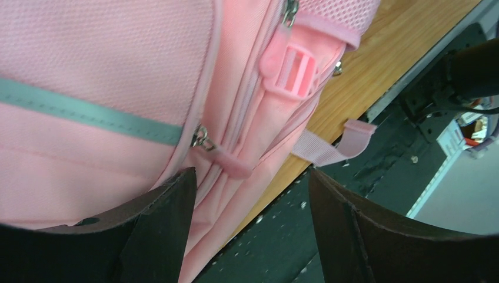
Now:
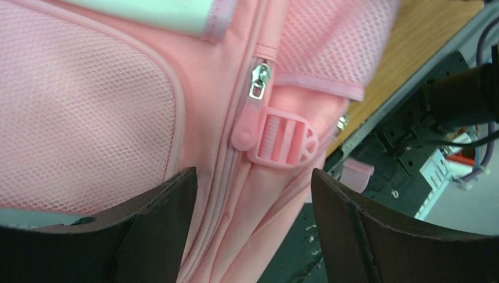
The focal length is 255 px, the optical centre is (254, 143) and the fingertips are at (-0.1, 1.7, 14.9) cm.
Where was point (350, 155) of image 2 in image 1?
[373, 122]
